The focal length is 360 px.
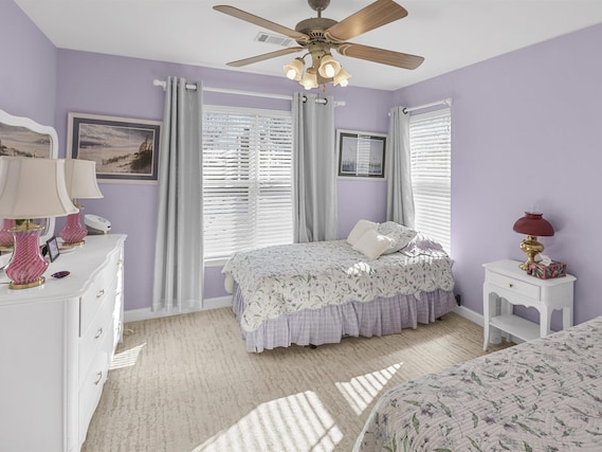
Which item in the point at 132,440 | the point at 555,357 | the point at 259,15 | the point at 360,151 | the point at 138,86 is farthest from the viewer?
the point at 360,151

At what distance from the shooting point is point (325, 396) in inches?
96.4

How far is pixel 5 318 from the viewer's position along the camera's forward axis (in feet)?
5.22

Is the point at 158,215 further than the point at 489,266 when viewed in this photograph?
Yes

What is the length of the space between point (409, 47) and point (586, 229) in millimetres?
2070

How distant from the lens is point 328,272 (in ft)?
10.4

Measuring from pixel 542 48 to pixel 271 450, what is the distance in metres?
3.61

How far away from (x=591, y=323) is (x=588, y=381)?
2.65 feet

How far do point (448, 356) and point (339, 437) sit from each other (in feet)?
4.62

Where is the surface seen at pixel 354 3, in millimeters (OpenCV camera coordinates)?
(361, -1484, 2392)

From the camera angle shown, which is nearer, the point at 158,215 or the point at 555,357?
the point at 555,357

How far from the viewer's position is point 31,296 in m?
1.60

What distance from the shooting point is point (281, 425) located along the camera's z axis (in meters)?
2.16

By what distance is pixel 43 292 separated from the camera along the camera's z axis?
1647 mm

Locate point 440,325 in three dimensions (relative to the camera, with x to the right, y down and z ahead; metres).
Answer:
(1.43, 1.01, 3.62)

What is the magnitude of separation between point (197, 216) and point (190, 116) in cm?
103

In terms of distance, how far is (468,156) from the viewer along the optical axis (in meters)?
3.69

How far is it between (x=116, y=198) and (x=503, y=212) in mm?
3776

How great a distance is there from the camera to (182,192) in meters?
3.75

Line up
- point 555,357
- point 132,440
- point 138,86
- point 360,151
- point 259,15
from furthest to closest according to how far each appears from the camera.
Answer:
point 360,151
point 138,86
point 259,15
point 132,440
point 555,357

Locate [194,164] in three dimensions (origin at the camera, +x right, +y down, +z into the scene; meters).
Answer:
(-1.12, -0.64, 3.82)

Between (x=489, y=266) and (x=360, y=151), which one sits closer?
(x=489, y=266)

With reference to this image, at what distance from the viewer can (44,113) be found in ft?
10.3
